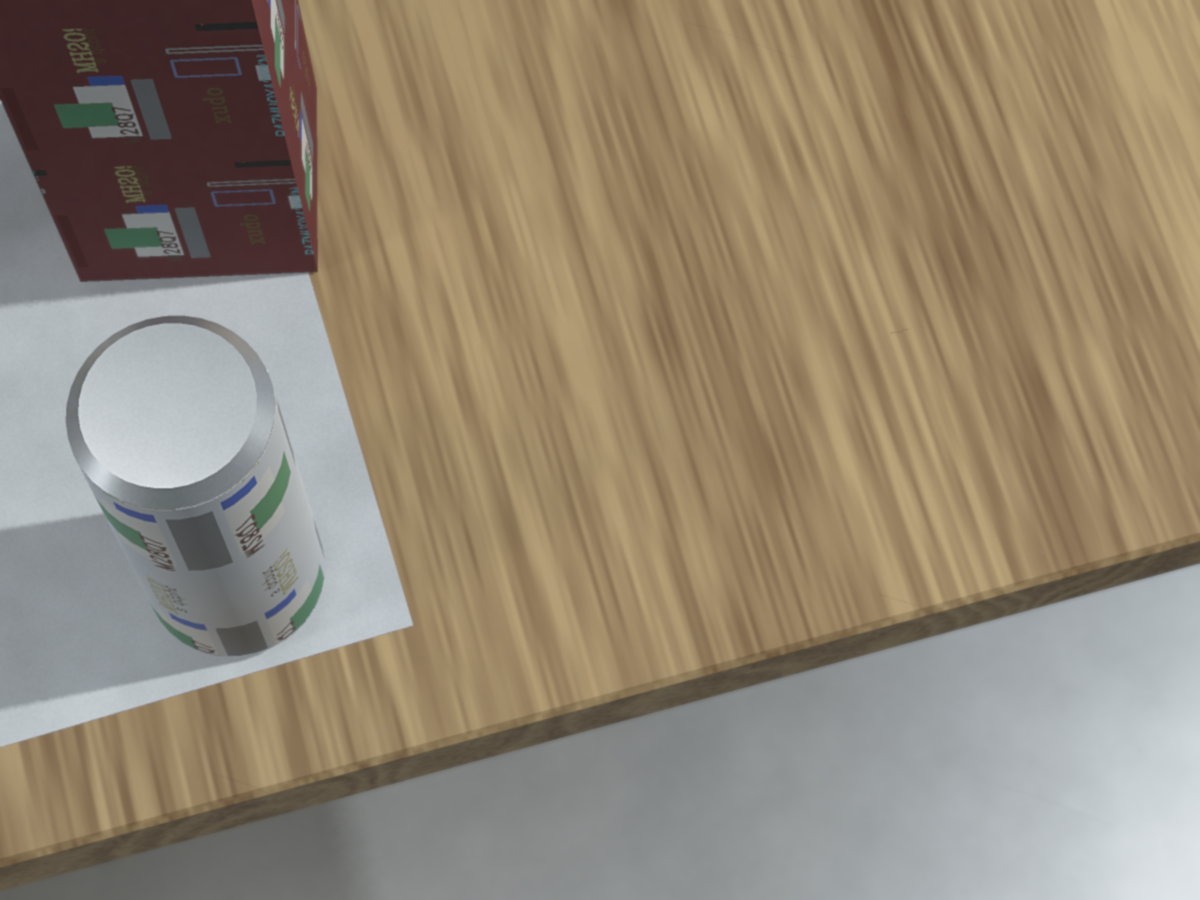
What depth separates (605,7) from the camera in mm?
875

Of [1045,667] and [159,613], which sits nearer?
[159,613]

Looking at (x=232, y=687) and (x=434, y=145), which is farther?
(x=434, y=145)

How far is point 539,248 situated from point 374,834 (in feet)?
2.494

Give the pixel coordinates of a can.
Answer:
(198, 482)

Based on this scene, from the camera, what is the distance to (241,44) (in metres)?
0.708

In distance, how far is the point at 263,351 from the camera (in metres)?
0.830

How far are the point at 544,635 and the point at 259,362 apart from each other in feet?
0.498

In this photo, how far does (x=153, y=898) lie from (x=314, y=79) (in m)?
0.785

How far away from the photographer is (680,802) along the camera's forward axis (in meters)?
1.546

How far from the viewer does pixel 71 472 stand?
81.6 centimetres

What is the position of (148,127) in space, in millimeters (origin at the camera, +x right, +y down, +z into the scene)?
(-125, -89, 748)

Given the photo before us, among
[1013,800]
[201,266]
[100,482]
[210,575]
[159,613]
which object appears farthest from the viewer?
[1013,800]

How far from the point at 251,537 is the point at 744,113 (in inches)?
9.51

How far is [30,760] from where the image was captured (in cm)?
78.4

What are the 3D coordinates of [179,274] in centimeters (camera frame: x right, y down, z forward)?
(-13.0, -5.4, 83.6)

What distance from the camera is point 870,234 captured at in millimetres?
844

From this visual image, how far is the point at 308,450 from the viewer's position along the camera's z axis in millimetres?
818
